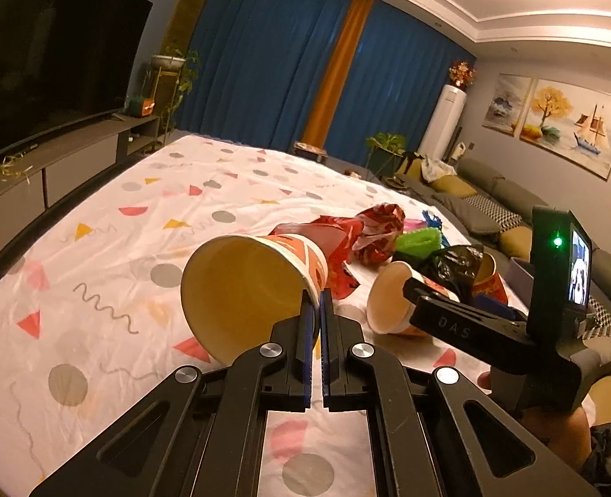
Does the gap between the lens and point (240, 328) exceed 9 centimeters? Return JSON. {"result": true}
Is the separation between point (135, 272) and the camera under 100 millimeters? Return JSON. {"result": false}
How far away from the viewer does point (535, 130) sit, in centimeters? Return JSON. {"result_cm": 177.2}
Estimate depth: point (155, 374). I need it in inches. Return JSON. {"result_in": 5.7}
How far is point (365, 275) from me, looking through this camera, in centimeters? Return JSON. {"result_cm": 33.3}
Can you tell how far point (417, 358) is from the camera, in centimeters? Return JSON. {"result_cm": 23.4}
